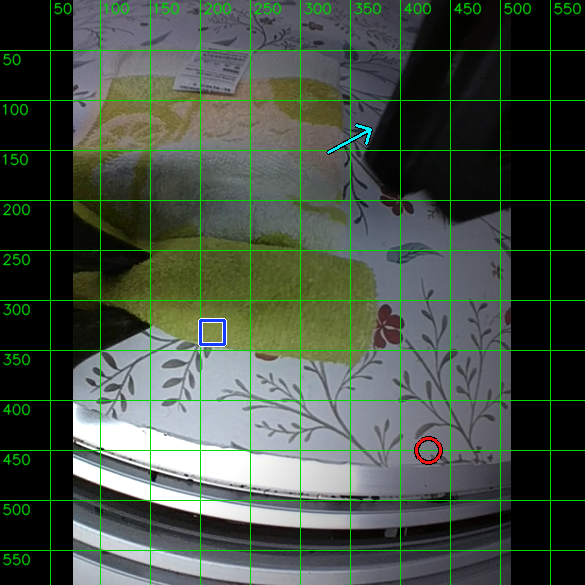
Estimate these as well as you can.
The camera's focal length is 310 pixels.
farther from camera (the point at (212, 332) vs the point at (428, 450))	the point at (428, 450)
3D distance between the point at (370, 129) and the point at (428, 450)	16.4 cm
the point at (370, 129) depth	15.4 cm
